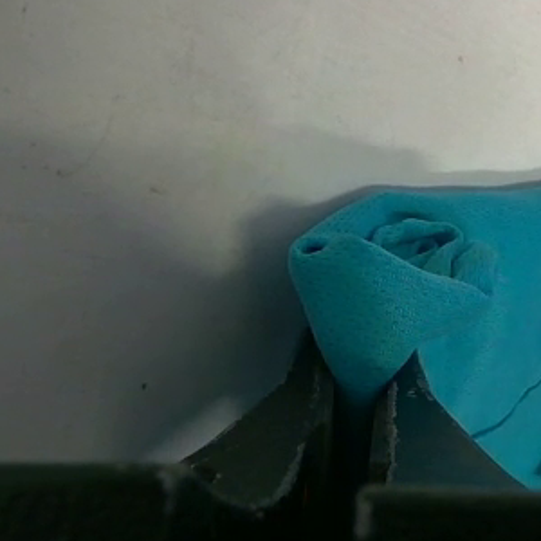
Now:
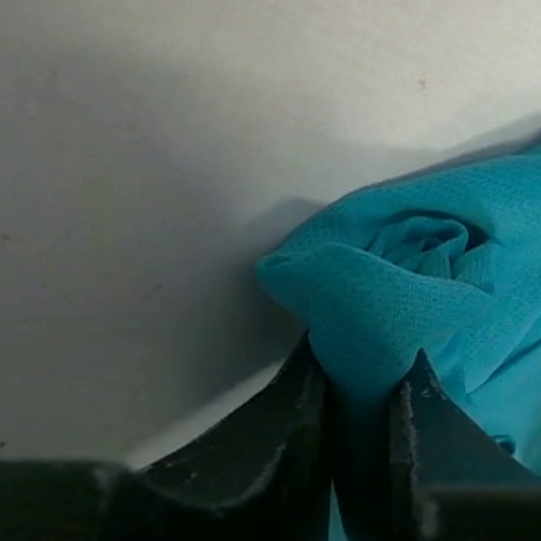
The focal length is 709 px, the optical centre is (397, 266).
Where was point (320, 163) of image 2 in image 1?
[385, 130]
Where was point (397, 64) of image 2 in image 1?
[441, 42]
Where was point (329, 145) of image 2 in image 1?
[391, 114]
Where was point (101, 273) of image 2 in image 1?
[221, 226]
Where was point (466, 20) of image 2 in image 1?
[492, 4]
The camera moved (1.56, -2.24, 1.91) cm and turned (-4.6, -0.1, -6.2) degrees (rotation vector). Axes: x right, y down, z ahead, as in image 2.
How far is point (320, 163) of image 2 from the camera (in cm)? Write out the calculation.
Match in image 1: (385, 130)
Lens distortion: small
Without the rotation = (385, 130) rotated by (4.6, 0.1, 6.2) degrees = (404, 70)
Parallax in y = 70 - 163 = -93 px
Pixels from centre = 70 - 266 = -196 px
Depth = (focal length * move down - pixels from centre * move ahead) / parallax = (709 * (-2.24) - (-196) * 1.91) / (-93) = (-1588.16 - (-374.36)) / (-93) = -1213.8 / (-93) = 13.1 cm
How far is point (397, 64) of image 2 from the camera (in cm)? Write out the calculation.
Match in image 1: (441, 42)
Lens distortion: small
Without the rotation = (441, 42) rotated by (4.6, 0.1, 6.2) degrees = (471, -16)
Parallax in y = -16 - 64 = -80 px
Pixels from centre = -16 - 266 = -282 px
Depth = (focal length * move down - pixels from centre * move ahead) / parallax = (709 * (-2.24) - (-282) * 1.91) / (-80) = (-1588.16 - (-538.62)) / (-80) = -1049.54 / (-80) = 13.1 cm
